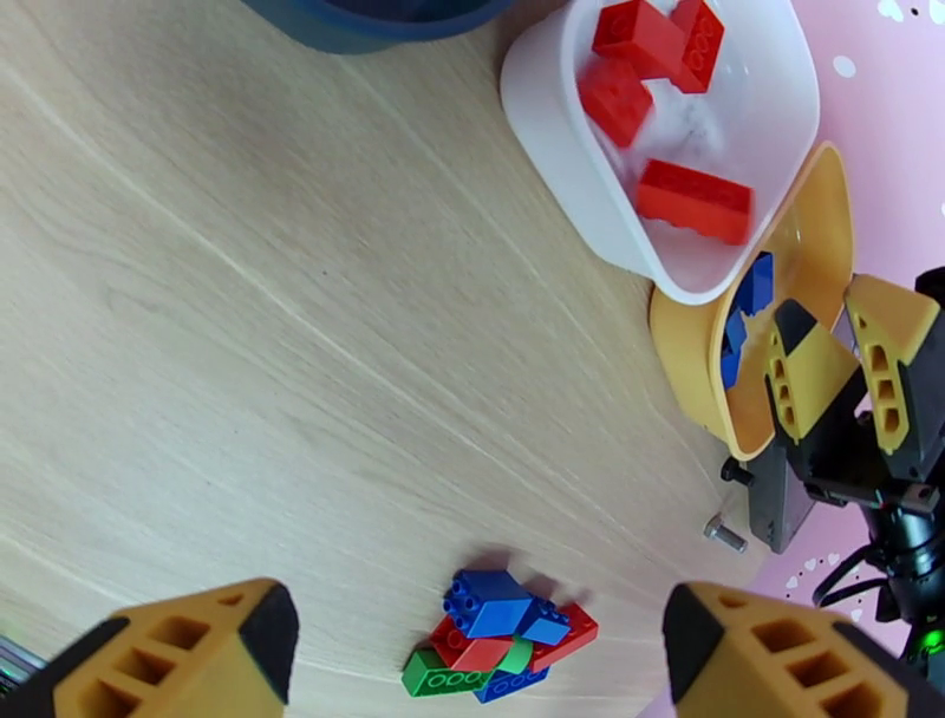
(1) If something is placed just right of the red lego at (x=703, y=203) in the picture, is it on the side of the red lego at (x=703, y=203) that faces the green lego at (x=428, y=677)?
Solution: no
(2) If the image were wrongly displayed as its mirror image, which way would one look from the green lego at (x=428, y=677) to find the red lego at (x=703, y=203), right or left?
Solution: left
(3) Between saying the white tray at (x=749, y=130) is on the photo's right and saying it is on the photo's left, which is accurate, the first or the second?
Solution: the first
